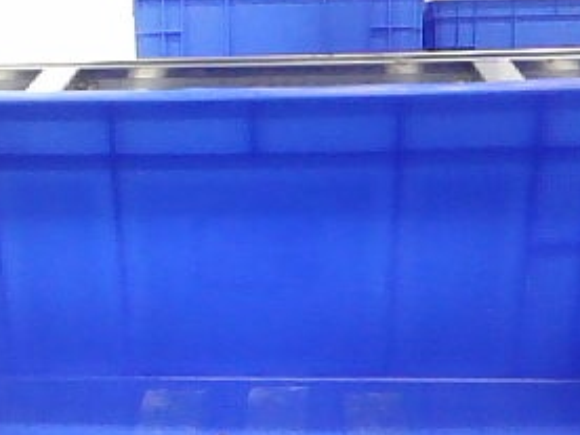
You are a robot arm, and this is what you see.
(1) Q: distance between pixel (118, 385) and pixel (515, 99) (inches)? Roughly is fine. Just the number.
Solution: 10
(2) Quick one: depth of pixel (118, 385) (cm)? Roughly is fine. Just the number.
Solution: 55
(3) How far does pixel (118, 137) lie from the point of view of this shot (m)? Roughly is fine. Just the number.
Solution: 0.50
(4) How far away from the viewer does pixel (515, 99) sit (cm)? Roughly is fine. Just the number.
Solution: 50
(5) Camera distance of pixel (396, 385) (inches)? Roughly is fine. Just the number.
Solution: 22
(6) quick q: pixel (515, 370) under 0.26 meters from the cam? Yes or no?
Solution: No
